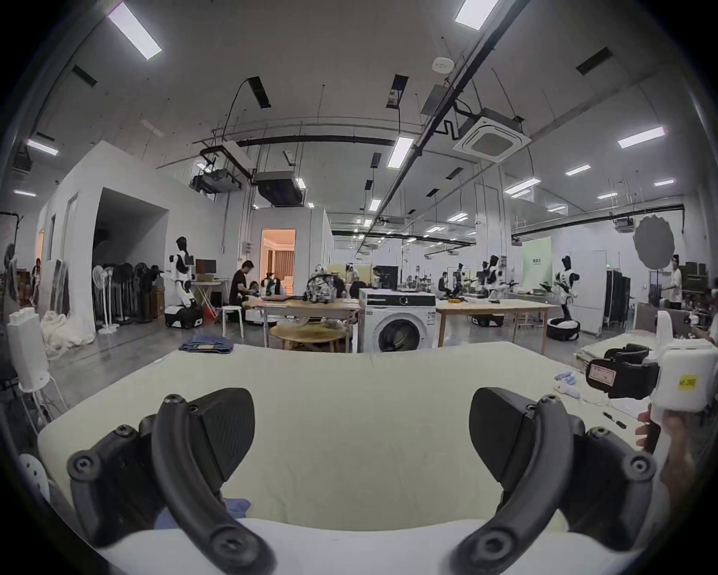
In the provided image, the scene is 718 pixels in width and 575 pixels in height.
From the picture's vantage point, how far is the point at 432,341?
1.702 metres

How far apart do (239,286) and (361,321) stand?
9.504 ft

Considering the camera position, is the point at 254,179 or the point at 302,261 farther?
the point at 302,261

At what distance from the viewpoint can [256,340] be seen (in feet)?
9.651

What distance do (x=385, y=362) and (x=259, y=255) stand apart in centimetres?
631.4

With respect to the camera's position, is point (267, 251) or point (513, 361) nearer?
point (513, 361)

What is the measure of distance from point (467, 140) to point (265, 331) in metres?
3.970

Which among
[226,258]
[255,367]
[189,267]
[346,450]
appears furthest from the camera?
[226,258]

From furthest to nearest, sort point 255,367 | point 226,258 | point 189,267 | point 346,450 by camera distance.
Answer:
1. point 226,258
2. point 189,267
3. point 255,367
4. point 346,450

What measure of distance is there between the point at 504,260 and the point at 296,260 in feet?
21.896

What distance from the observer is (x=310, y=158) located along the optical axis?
22.124 ft

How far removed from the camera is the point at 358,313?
1758 mm

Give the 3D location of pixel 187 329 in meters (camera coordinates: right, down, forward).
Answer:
(-2.946, 0.710, 2.847)

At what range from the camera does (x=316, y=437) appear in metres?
0.453

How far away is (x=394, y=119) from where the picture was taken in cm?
445.6

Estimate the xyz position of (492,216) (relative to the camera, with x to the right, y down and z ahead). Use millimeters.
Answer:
(4432, -2379, 5963)

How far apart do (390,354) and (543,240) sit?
5.255 m

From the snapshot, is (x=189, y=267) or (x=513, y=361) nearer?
(x=513, y=361)

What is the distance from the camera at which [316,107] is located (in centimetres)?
401.9

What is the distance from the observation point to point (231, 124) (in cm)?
408.5

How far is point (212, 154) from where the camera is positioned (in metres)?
3.818

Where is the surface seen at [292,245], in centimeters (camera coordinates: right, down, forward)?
(-212.3, -135.8, 644.3)

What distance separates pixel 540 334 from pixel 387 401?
4.532 metres
